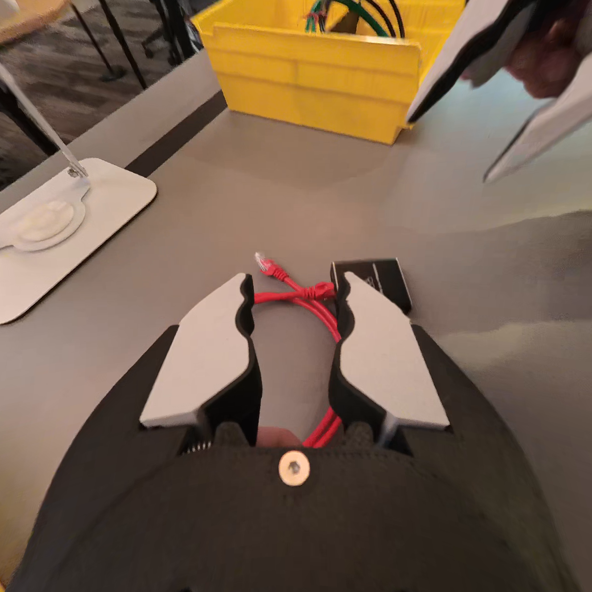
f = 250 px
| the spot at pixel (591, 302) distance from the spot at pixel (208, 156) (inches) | 17.3 |
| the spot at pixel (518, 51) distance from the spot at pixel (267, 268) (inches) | 9.0 |
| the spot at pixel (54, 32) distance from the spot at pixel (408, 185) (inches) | 193.9 |
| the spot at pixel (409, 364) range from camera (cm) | 7.5 |
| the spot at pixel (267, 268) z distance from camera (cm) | 23.4 |
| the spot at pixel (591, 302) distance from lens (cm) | 20.6 |
